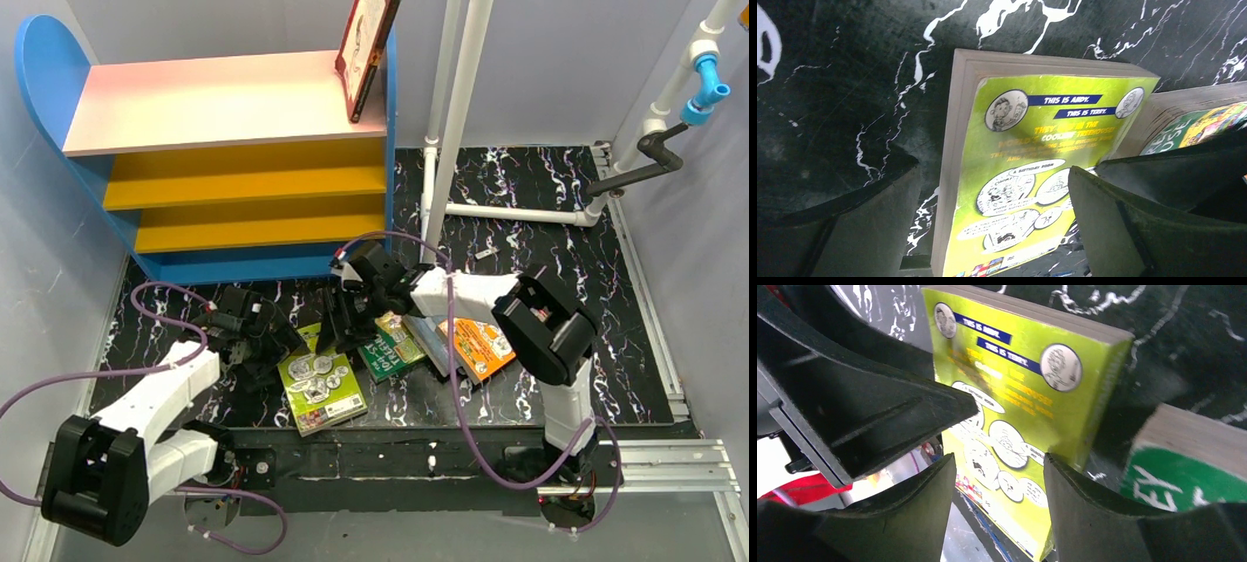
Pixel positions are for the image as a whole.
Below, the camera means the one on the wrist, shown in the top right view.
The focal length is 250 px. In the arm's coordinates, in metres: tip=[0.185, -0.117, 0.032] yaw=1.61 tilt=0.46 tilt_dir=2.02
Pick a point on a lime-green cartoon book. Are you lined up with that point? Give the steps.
Lime-green cartoon book: at (1028, 167)
Where the gripper would land: (993, 170)
Gap right in the picture ≈ 0.020 m
Gap up in the picture ≈ 0.000 m
Picture right, in the arm's axes = (cos(yaw), sin(yaw)) = (cos(1.61), sin(1.61)) = (-0.039, 0.999)
Picture up, in the arm's axes = (-sin(yaw), cos(yaw)) = (-0.999, -0.039)
Move = gap right * picture right + gap up * picture up = 0.020 * (-0.039, 0.999) + 0.000 * (-0.999, -0.039) = (-0.001, 0.020) m
New position = tip + move = (0.185, -0.117) + (-0.001, 0.020) = (0.184, -0.097) m
Length of the move = sqrt((-0.001)^2 + 0.020^2) = 0.02002 m
Lined up (within 0.02 m)? 0.02002 >= 0.02, so no
